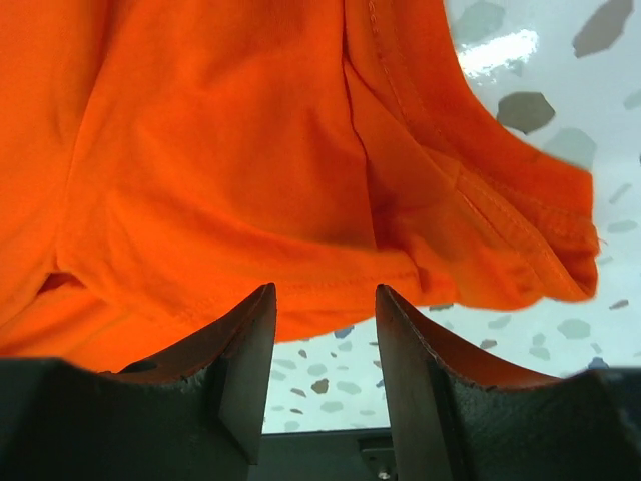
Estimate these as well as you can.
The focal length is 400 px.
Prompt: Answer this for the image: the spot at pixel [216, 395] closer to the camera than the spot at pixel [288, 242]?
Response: yes

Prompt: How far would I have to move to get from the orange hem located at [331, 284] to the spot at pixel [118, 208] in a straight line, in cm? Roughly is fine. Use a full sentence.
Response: The segment joining the orange hem located at [331, 284] and the spot at pixel [118, 208] has a length of 10 cm.

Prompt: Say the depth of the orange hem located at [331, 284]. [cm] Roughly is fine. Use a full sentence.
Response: The camera depth at the orange hem located at [331, 284] is 19 cm.

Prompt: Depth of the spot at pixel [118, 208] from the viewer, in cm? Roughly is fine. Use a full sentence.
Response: The camera depth at the spot at pixel [118, 208] is 18 cm.

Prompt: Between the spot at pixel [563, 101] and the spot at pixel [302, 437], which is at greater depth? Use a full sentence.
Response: Ranking the spot at pixel [563, 101] and the spot at pixel [302, 437] by depth, the farther comes out as the spot at pixel [302, 437].

